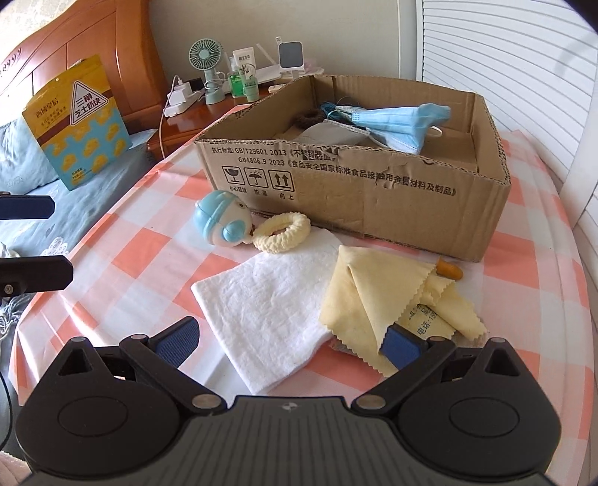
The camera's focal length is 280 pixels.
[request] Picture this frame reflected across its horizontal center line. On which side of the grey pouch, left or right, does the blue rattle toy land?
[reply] left
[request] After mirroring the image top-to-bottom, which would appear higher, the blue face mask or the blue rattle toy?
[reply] the blue rattle toy
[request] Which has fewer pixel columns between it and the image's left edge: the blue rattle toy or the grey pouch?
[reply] the blue rattle toy
